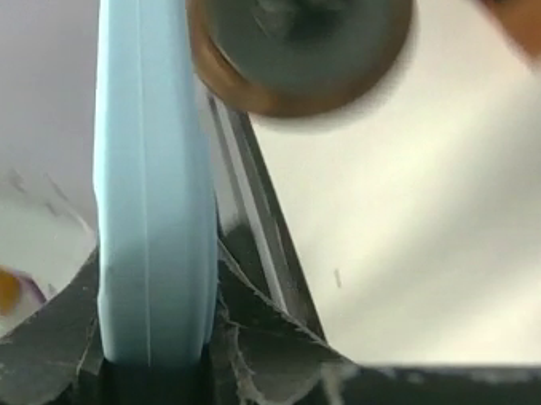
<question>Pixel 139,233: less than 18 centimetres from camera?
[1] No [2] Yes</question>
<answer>[2] Yes</answer>
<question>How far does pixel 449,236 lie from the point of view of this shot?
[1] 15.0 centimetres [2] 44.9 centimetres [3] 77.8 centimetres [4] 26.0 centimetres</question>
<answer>[2] 44.9 centimetres</answer>
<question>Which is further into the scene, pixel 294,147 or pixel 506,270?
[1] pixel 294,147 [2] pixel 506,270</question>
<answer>[1] pixel 294,147</answer>
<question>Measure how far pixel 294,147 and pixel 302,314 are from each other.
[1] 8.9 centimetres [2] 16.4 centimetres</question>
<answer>[2] 16.4 centimetres</answer>
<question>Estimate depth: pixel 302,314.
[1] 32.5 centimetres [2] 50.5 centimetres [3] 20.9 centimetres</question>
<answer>[2] 50.5 centimetres</answer>
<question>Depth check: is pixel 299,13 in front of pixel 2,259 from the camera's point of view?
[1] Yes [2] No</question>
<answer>[1] Yes</answer>
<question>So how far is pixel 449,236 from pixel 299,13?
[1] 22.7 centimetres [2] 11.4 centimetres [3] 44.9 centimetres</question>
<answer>[1] 22.7 centimetres</answer>
